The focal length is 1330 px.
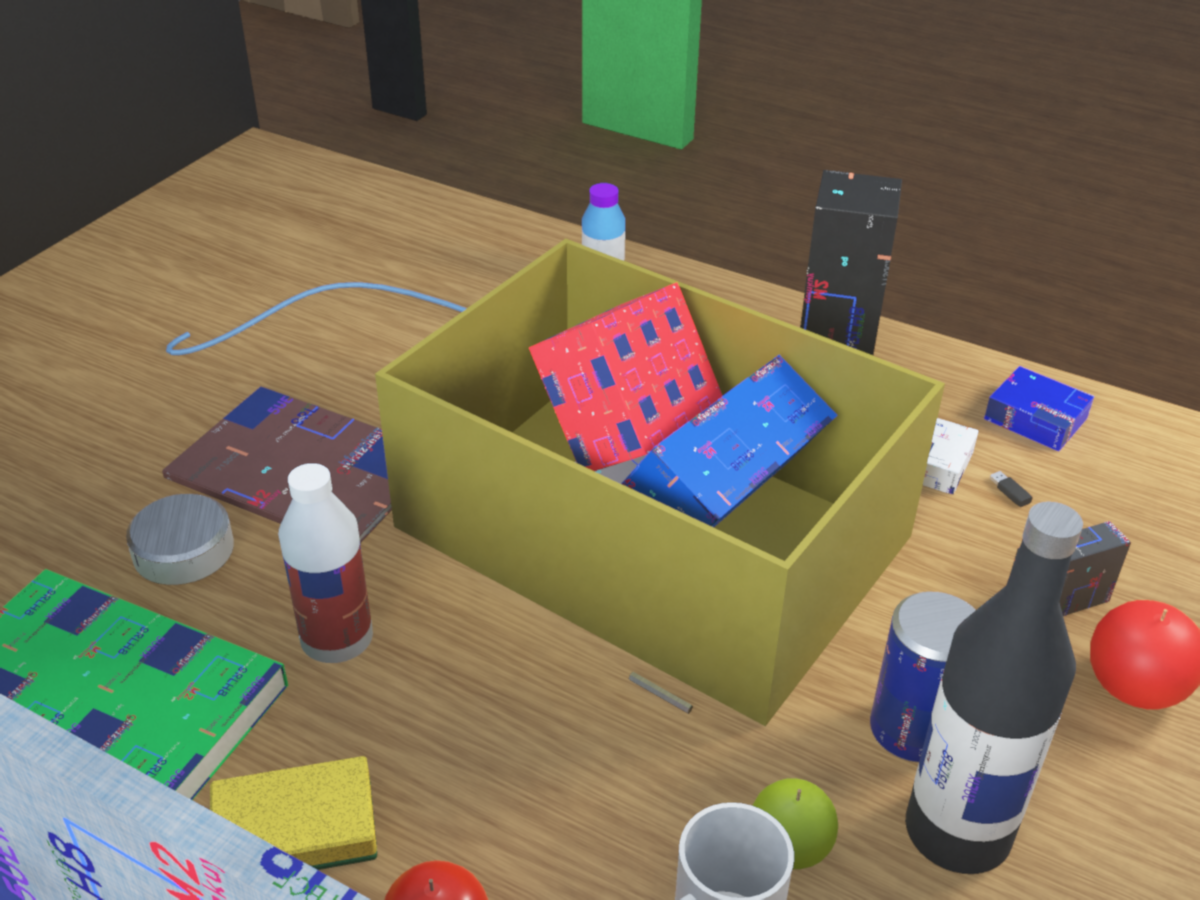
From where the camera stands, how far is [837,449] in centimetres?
117.3

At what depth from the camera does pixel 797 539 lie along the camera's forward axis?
1174 mm

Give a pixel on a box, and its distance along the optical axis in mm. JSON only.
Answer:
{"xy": [850, 257], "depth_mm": 1245}

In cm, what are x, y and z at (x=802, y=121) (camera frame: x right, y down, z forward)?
(55.7, -90.4, 366.2)

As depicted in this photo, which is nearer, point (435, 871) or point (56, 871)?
point (56, 871)

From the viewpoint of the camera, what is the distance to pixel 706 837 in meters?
0.86

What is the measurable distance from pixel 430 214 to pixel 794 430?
0.68m

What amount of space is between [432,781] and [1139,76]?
3645mm

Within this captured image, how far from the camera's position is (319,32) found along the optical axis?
4.09 metres

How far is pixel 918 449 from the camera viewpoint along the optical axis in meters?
1.08

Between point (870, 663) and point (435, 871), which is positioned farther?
point (870, 663)

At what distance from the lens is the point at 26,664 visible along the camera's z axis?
1.03 metres

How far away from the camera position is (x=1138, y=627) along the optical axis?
100.1 centimetres

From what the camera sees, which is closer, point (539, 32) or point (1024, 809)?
point (1024, 809)

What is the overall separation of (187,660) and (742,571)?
17.18 inches

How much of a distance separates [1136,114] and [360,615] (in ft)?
10.92

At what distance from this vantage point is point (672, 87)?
3430mm

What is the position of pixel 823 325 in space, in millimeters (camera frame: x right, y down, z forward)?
(218, -122, 1299)
